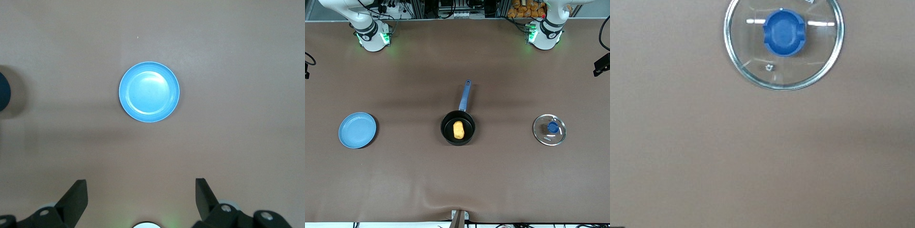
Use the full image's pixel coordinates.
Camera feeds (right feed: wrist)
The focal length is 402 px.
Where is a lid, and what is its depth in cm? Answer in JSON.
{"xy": [785, 31], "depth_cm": 53.0}
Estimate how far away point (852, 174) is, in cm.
63.3
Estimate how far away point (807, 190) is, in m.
0.640
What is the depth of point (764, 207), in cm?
64.8
